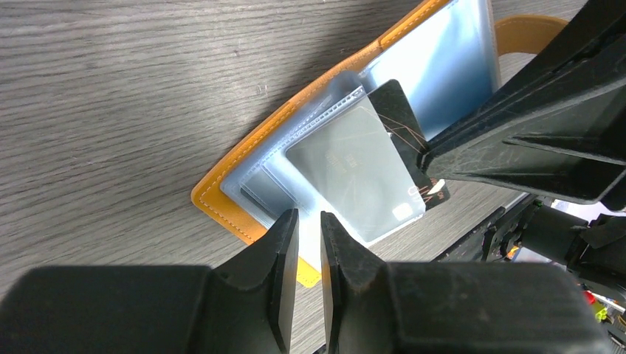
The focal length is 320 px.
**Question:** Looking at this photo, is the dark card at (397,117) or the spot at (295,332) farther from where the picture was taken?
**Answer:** spot at (295,332)

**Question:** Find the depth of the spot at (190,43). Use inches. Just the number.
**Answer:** 4.3

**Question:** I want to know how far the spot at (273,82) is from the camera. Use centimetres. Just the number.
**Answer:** 13.4

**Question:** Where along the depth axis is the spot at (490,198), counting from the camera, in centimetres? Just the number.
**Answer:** 34.4

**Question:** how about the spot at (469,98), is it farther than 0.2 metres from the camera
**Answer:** no

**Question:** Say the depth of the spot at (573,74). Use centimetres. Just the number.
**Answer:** 12.1

